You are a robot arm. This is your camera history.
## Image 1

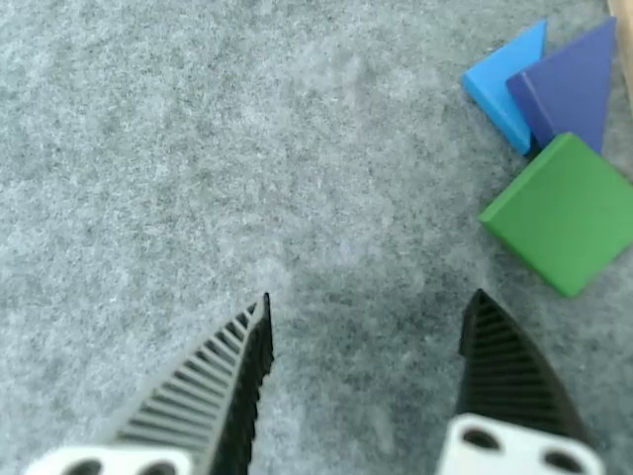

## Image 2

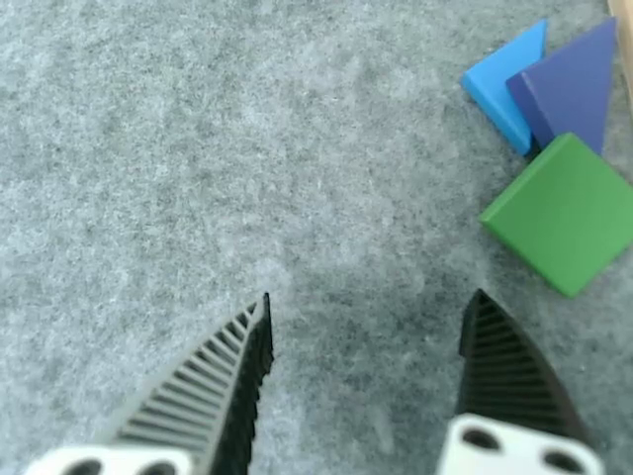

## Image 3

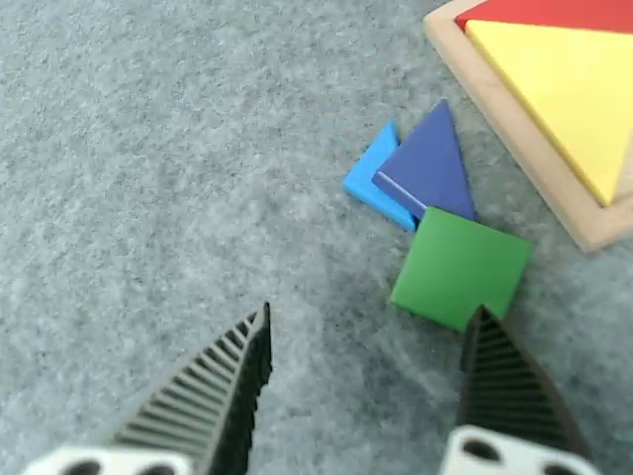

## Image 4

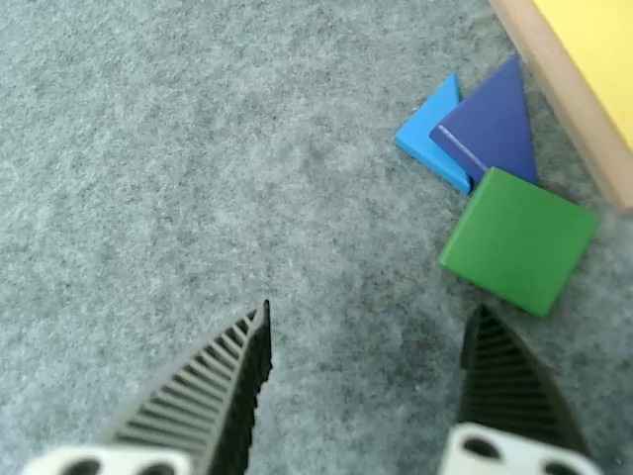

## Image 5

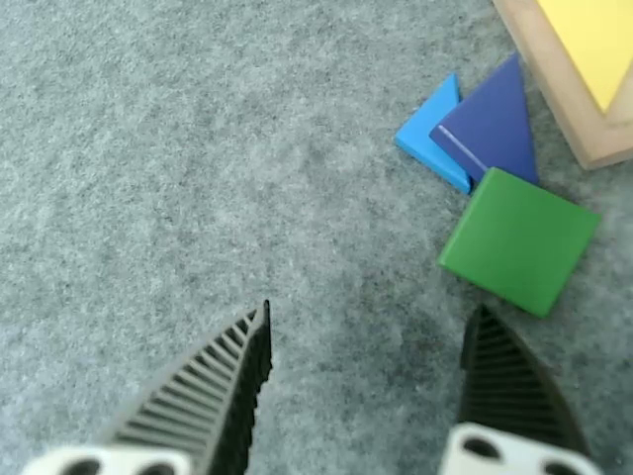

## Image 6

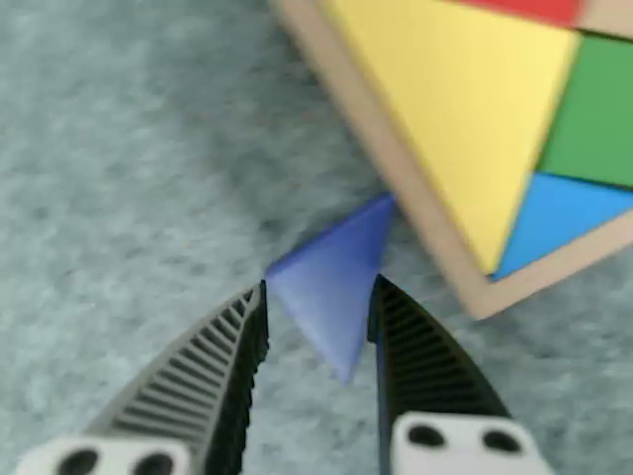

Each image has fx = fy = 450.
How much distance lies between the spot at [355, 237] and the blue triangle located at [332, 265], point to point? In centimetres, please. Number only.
1.2
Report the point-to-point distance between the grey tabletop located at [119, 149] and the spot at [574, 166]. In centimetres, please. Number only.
13.1
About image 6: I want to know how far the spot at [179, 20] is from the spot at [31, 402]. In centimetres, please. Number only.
14.9
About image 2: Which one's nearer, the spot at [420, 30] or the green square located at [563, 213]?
green square located at [563, 213]
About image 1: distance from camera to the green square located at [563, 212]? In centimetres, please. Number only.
12.8
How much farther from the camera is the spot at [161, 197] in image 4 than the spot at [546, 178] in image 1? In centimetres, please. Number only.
5.5
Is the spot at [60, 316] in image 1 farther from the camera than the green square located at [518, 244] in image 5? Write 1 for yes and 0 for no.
1
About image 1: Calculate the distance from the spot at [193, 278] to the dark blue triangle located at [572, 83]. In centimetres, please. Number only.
13.8
